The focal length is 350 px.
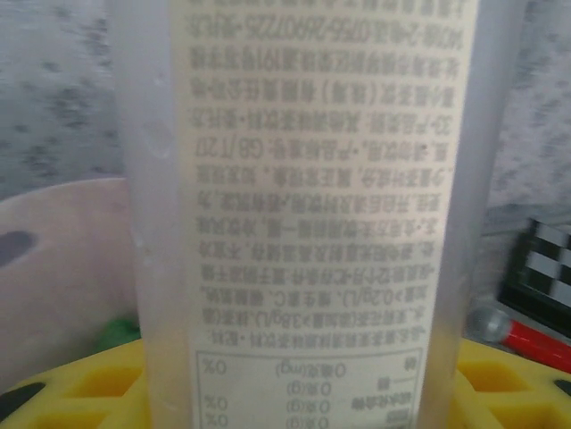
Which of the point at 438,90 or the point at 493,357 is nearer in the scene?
the point at 438,90

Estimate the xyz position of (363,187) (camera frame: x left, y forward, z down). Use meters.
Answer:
(-0.010, 0.049, -0.004)

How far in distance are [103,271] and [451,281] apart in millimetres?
363

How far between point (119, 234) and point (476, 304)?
52.4 centimetres

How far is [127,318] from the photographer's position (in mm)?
397

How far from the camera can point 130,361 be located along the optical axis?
7.1cm

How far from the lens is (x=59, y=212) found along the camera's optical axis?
28.7cm

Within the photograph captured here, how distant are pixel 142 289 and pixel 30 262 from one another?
0.312m

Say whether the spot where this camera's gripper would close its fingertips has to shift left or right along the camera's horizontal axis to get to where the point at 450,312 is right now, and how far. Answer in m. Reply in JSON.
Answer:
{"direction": "right", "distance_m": 0.025}

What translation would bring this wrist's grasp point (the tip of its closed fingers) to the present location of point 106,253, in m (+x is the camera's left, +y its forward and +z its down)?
(0.177, 0.240, 0.002)

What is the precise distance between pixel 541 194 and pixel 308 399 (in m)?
0.779

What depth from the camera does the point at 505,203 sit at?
660 millimetres

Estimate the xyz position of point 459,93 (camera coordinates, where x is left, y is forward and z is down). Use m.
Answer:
(-0.024, 0.049, -0.017)

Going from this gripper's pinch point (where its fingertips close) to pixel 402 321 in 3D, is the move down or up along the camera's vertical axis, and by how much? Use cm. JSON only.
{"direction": "up", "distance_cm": 1.9}

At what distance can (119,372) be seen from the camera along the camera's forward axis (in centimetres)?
7.0

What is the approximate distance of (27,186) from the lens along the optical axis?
436mm

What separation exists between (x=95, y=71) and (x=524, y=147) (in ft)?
2.034

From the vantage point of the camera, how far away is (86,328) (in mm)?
375

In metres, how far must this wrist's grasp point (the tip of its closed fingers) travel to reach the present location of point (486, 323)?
0.489

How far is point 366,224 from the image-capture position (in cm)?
5.0

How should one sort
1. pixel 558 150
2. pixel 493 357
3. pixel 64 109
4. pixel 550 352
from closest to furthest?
pixel 493 357 < pixel 64 109 < pixel 550 352 < pixel 558 150

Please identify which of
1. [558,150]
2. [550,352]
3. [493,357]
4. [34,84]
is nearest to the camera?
[493,357]

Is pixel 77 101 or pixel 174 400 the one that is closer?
pixel 174 400

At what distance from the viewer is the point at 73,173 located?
43.8 cm

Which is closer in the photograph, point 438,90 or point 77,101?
point 438,90

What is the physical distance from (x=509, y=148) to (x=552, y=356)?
1.020ft

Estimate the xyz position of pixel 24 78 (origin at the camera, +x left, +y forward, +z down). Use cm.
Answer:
(26.8, 34.9, -13.8)
